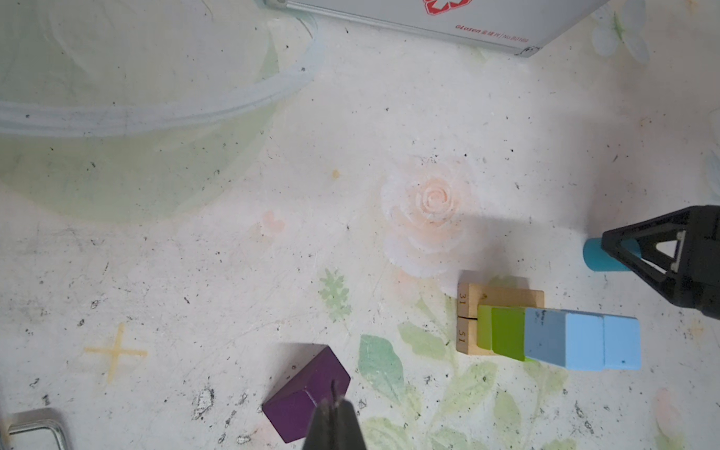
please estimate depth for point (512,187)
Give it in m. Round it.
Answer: 0.33
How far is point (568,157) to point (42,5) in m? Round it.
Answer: 0.43
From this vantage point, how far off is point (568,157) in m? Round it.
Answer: 0.36
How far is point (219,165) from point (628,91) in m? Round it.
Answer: 0.43
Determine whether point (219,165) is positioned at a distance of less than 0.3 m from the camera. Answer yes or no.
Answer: yes
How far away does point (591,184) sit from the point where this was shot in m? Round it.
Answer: 0.36
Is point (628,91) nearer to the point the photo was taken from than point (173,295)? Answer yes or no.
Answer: no
